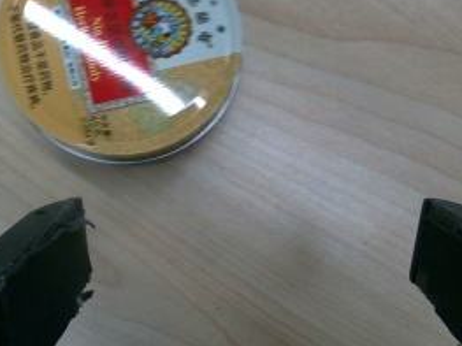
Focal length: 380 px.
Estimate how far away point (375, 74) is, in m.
0.137
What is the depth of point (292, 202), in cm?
13.1
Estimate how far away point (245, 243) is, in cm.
12.8
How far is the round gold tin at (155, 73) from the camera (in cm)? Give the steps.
True span ~ 6.5 cm
Edges: (4, 73), (238, 73)
Apparent span = 238 - 4 = 234 px
Distance from the camera = focal length * true span / apparent span = 380 * 6.5 / 234 = 10.6 cm
